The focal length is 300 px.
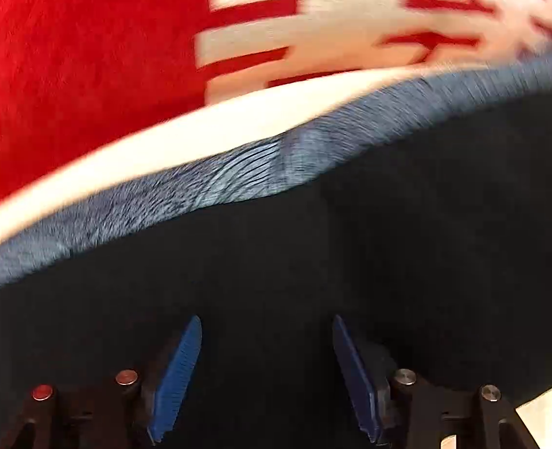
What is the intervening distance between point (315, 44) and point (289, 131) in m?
0.060

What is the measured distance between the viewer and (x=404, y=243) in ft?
0.420

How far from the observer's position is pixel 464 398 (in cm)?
6.2

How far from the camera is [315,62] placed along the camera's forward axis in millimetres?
171

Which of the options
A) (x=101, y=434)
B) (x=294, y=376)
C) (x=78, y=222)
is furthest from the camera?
(x=78, y=222)

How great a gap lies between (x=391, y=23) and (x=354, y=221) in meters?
0.135

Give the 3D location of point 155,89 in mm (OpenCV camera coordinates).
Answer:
(-68, -78, 148)

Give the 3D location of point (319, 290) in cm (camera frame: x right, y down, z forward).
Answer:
(1.9, 2.9, 12.9)

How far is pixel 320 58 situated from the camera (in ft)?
0.553

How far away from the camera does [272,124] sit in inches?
7.22

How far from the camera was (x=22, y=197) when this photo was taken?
165 mm

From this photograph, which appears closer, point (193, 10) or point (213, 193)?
point (193, 10)

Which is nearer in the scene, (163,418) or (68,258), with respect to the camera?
(163,418)

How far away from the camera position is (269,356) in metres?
0.115

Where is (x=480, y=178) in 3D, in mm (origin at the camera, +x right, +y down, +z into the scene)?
(114, -27, 135)

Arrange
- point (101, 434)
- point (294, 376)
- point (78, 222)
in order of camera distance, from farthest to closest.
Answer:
point (78, 222), point (294, 376), point (101, 434)

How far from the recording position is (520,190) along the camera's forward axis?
0.127 meters

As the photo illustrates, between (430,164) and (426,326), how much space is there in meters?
0.085

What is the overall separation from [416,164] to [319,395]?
0.122 m

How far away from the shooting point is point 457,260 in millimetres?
118

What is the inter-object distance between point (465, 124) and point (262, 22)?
134 mm

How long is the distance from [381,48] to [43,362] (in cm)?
29.0

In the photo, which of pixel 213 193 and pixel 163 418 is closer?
pixel 163 418
